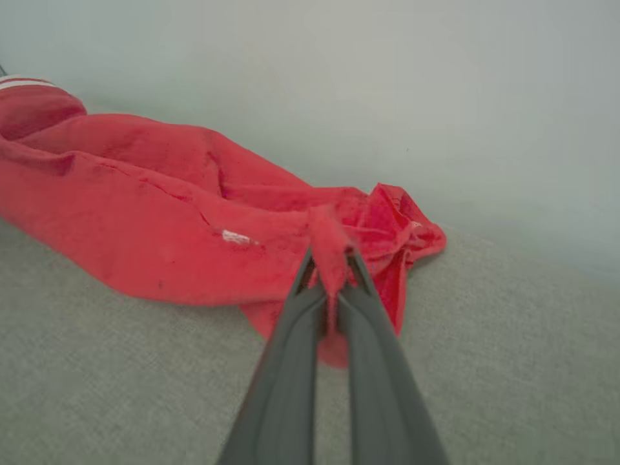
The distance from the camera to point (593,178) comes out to 28.7 cm.
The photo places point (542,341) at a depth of 19.1 cm.
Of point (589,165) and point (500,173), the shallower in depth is point (589,165).
